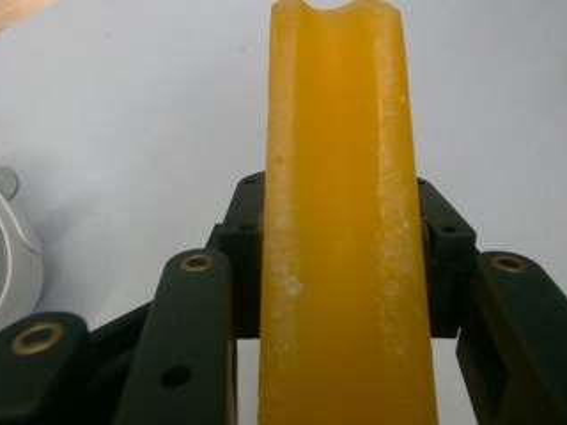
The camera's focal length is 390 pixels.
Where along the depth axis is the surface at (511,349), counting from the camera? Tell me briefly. Close to 5.8 centimeters.
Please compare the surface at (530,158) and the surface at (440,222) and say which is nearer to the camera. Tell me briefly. I'd say the surface at (440,222).
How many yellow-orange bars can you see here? There is one.
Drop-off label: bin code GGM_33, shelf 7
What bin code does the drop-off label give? The bin code is GGM_33.
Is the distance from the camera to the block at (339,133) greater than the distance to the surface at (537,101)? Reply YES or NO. NO
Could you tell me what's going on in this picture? A dark robotic gripper is around a long yellow-orange bar with a groove running down its length and whitish marks on its surface. Behind it is a plain pale surface, with part of a rounded white object at the left edge.
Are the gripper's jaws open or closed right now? Closed around an object.
